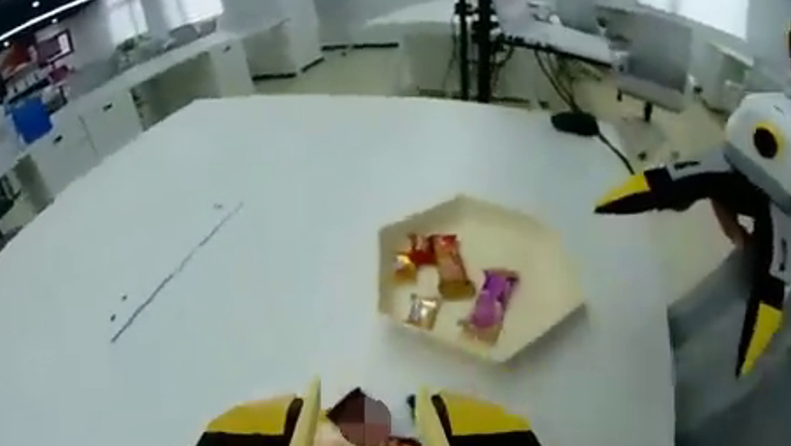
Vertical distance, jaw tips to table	16.6 cm
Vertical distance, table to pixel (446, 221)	1.7 cm
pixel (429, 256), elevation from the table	1.6 cm
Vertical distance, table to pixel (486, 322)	1.8 cm
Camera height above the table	28.4 cm
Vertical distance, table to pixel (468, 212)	2.0 cm
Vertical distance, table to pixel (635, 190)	15.1 cm
